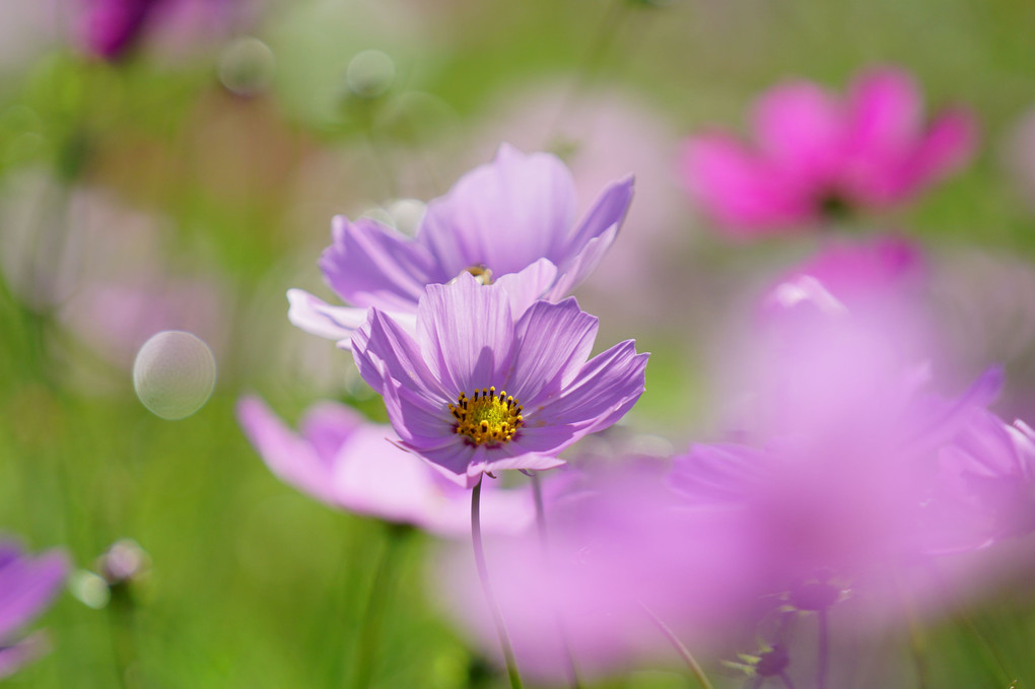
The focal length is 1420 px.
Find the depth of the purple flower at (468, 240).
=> 28.7 cm
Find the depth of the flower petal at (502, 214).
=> 28.4 cm
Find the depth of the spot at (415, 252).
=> 28.1 cm
